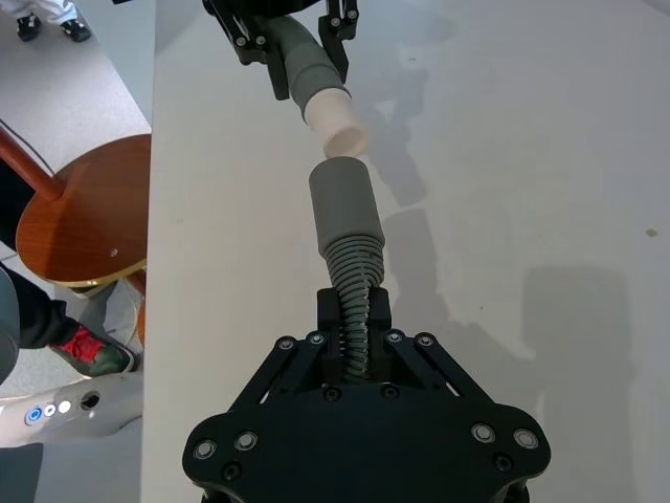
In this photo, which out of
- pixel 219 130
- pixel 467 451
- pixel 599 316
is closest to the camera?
pixel 467 451

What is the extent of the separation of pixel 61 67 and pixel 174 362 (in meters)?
2.816

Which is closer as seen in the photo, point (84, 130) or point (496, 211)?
point (496, 211)

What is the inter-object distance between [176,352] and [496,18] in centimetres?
38.4

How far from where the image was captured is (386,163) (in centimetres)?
28.8

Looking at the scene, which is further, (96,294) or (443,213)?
(96,294)

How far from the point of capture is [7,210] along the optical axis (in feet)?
3.426

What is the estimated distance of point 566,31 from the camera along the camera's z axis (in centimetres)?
34.6

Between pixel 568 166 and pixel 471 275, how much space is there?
4.07 inches

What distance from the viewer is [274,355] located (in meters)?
0.146

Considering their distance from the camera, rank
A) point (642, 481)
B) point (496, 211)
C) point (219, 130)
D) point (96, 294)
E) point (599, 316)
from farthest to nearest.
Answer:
1. point (96, 294)
2. point (219, 130)
3. point (496, 211)
4. point (599, 316)
5. point (642, 481)

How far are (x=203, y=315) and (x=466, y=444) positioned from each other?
0.580 ft

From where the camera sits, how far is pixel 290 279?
0.800ft

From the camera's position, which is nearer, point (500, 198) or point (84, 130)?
point (500, 198)

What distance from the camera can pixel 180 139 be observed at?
353 mm

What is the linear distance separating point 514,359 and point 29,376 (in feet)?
4.512

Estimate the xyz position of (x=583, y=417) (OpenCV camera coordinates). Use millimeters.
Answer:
(102, 69, 168)

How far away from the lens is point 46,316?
1001 millimetres

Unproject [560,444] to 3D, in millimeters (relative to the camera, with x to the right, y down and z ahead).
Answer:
(89, 78, 163)

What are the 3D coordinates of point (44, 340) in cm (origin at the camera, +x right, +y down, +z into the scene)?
(-72.3, 22.1, 100.6)

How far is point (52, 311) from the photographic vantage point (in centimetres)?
102.7

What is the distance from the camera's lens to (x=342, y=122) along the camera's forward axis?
0.179 metres

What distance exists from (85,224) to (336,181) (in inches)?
31.62
